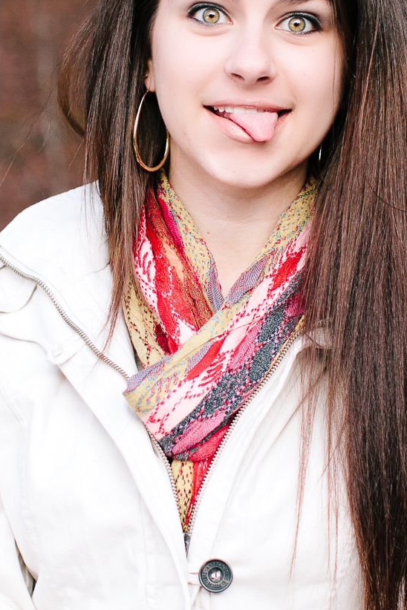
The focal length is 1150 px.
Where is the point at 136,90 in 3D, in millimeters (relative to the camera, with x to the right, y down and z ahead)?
(-113, -361, 1951)

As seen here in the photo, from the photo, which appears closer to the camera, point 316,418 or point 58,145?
point 316,418

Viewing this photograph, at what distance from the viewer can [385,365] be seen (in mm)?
1661

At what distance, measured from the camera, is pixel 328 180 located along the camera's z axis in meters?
1.81

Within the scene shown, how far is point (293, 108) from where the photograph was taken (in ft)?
5.73

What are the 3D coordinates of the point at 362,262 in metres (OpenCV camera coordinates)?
(0.24, -0.06, 1.72)

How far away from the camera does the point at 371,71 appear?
1760 mm

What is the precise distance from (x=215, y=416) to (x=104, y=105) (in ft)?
2.01

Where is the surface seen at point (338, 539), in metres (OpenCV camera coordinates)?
(0.19, 0.34, 1.64)

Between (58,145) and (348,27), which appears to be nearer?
(348,27)

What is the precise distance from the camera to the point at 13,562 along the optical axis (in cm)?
170

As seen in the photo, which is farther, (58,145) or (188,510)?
(58,145)

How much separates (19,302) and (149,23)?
53 cm

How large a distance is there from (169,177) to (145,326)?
290 millimetres

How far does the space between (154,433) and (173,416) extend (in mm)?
38

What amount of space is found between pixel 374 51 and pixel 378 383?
51 cm

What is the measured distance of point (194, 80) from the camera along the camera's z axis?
5.76 ft

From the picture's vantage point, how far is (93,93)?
6.50ft

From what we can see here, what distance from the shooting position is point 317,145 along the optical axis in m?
1.81

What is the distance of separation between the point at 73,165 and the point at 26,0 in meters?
12.1

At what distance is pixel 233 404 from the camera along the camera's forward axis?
166 centimetres
